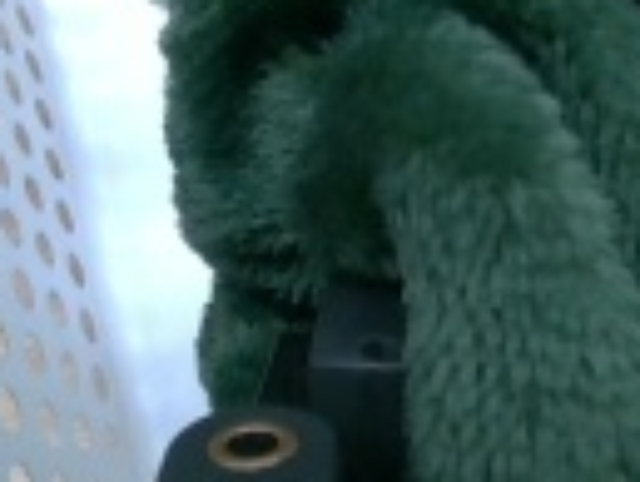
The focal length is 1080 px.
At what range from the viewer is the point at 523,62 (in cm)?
7.6

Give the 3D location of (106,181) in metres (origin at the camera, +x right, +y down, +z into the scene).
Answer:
(-0.052, -0.015, 0.277)

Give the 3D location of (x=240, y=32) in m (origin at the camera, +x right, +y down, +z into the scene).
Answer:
(-0.007, -0.018, 0.093)

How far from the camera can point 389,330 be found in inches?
3.15

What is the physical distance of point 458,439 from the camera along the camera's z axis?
0.227 feet

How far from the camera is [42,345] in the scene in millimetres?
224

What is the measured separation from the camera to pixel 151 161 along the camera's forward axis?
0.277m

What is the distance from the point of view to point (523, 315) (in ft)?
0.226

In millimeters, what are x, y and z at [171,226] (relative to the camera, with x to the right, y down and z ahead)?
(-36, -4, 270)

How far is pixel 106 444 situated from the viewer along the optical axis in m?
0.239

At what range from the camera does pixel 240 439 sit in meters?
0.076

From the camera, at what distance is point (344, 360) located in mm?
77
